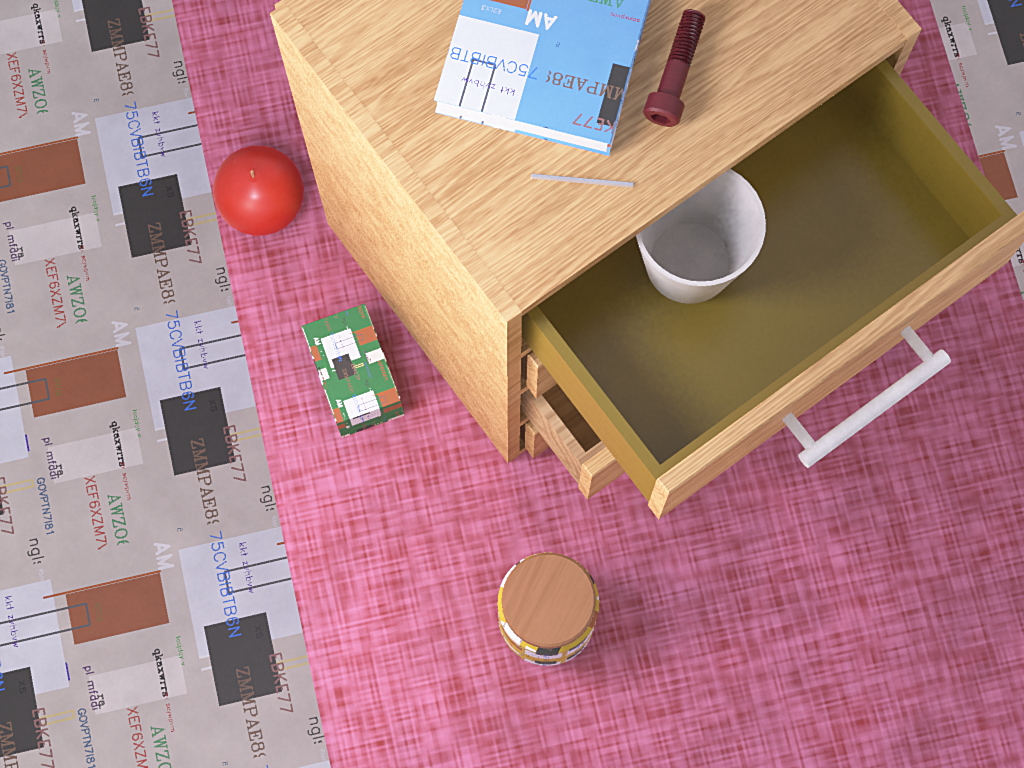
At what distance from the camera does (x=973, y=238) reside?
4.285 ft

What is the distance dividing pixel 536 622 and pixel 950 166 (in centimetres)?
47.3

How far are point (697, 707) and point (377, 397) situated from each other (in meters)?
0.365

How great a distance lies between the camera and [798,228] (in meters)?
1.382

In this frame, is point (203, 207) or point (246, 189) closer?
point (246, 189)

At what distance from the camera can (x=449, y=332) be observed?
1500 millimetres

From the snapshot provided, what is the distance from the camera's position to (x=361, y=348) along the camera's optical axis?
164.0cm

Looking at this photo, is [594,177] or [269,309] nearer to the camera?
[594,177]

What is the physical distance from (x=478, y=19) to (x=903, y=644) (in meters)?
0.664

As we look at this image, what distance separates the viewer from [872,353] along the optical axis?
4.314ft

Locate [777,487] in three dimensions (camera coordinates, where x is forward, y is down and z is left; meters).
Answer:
(1.666, 0.087, -0.223)

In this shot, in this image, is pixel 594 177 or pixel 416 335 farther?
pixel 416 335

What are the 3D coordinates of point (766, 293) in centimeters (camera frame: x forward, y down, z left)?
(137.0, -6.3, -17.6)

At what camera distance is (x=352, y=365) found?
5.370 ft

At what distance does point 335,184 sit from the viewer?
1.538 metres

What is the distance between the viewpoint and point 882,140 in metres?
1.398

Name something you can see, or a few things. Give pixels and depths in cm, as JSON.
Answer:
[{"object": "bolt", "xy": [675, 72], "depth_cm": 128.1}, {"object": "jar", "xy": [547, 608], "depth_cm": 153.2}]

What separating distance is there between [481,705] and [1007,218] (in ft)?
1.967
